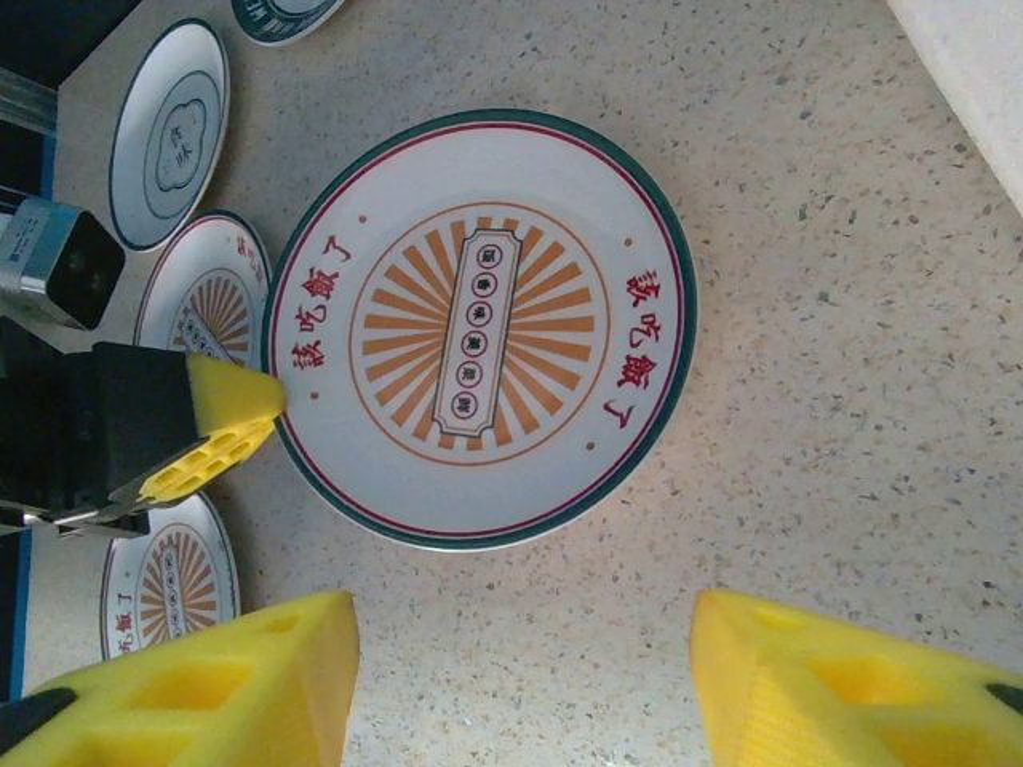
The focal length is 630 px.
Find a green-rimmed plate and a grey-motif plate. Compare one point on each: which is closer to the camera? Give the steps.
Green-rimmed plate: at (481, 318), depth ≈ 25.6 cm
Grey-motif plate: at (168, 136), depth ≈ 49.8 cm
Comparison: 25.6 < 49.8
Answer: green-rimmed plate
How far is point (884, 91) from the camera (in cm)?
20.8
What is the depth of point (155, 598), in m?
0.442
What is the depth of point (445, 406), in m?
0.254
